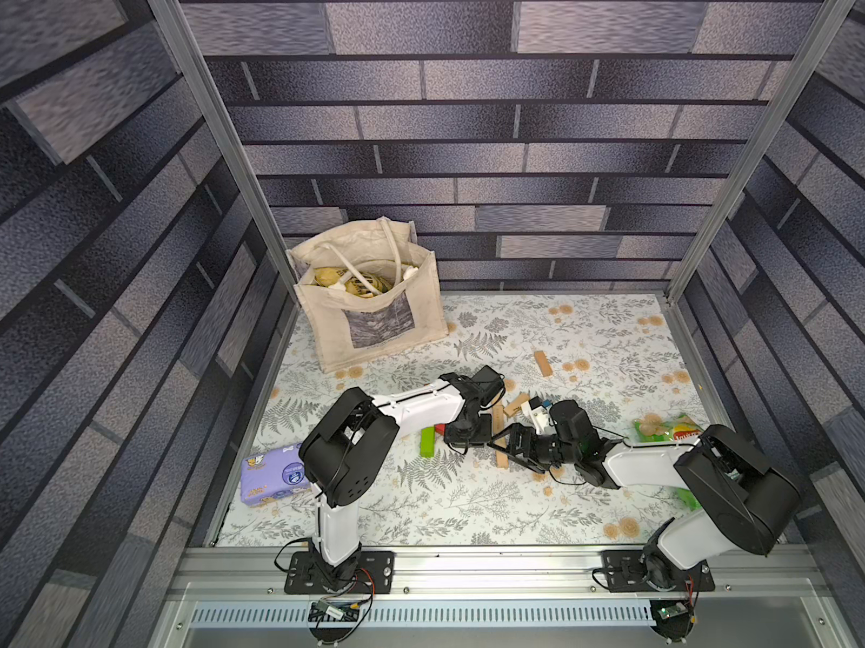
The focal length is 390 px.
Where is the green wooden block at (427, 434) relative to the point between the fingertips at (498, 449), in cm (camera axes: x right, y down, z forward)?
-16.2, -2.1, 4.4
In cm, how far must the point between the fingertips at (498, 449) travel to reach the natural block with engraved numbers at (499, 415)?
10.7
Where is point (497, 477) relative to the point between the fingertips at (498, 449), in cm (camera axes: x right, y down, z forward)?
-0.2, 6.3, 0.6
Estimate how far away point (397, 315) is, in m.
0.95
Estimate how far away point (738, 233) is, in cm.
98.9
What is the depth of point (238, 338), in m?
0.95
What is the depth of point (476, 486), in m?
0.86
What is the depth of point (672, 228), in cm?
110.3
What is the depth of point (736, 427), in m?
1.00
